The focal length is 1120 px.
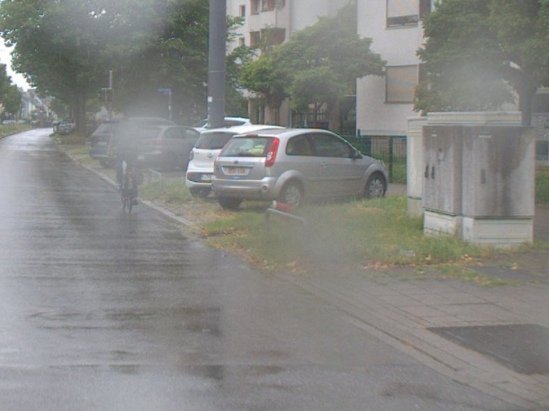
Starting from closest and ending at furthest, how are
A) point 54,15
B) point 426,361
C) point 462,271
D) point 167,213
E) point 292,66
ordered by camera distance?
point 426,361
point 462,271
point 167,213
point 292,66
point 54,15

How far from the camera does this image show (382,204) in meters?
18.6

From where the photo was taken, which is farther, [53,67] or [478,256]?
[53,67]

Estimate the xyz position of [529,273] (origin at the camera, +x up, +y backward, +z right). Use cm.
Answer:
(-64, -1177, 254)

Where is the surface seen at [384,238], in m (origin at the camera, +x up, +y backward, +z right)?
(-0.37, -13.72, 1.29)

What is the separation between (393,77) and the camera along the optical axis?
45649 millimetres

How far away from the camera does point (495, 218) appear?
14456 mm

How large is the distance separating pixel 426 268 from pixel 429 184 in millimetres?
3572

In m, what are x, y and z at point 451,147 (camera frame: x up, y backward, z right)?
(0.73, -14.89, 2.27)

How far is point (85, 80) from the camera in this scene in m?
77.8

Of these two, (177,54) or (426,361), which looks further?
(177,54)

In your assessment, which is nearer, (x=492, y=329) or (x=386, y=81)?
(x=492, y=329)

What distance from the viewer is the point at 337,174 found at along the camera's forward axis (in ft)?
69.3

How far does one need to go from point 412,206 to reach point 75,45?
62924mm

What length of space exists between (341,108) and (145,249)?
28.5 meters

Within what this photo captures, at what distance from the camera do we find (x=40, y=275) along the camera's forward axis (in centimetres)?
1102

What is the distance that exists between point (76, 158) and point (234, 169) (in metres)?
25.1

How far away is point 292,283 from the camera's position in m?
11.2

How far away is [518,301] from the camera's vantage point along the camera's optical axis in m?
10.3

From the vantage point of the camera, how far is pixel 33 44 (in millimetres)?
75347

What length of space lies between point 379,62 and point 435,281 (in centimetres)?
3419

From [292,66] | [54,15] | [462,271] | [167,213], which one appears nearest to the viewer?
[462,271]

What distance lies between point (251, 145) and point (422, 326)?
1166 centimetres
